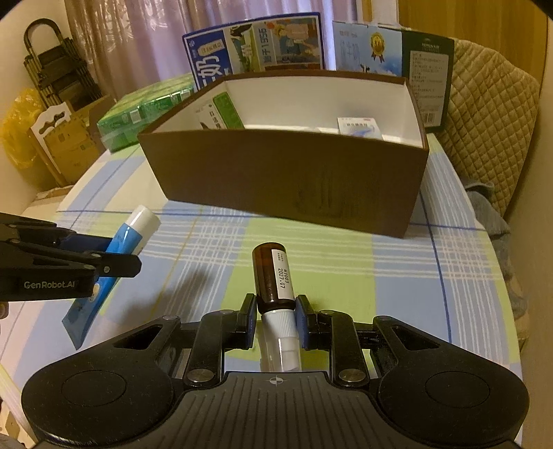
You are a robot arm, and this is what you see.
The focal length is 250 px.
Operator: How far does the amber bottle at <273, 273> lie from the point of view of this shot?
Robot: Approx. 14.6 cm
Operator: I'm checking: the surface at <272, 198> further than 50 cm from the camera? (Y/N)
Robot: N
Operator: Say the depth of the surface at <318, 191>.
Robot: Approx. 26.6 cm
